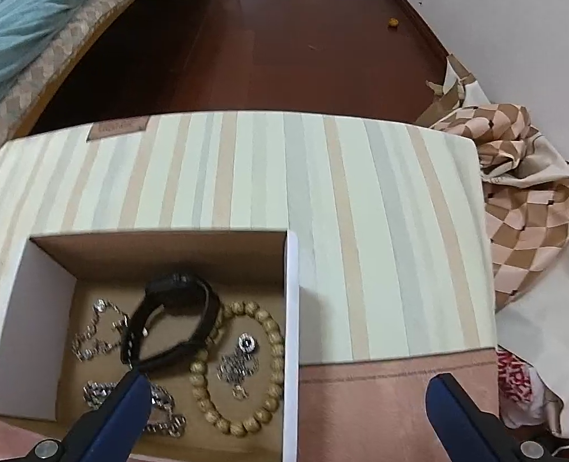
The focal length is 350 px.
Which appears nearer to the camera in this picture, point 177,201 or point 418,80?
point 177,201

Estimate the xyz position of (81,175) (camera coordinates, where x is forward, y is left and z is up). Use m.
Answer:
(0.305, 0.204, 0.063)

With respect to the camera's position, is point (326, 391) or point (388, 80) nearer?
point (326, 391)

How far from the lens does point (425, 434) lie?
185 mm

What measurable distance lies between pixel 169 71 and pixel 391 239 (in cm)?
121.9

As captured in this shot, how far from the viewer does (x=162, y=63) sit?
1.213 m

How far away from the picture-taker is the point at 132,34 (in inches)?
55.16

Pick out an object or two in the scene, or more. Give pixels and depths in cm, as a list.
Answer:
- box (9,323): 15.9 cm

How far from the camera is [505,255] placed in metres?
0.535

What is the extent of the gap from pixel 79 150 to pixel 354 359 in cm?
34.1

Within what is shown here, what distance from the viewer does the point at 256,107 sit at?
1.033 meters

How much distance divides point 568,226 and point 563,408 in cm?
32.0

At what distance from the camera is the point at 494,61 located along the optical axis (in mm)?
832

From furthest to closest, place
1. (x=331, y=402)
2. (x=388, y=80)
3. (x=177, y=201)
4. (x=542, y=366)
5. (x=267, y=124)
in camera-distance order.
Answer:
1. (x=388, y=80)
2. (x=542, y=366)
3. (x=267, y=124)
4. (x=177, y=201)
5. (x=331, y=402)

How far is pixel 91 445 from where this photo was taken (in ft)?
0.202

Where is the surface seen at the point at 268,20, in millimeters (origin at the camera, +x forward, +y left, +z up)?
(1388, 76, 984)

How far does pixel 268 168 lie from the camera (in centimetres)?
29.8

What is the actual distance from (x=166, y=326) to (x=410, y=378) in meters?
0.172
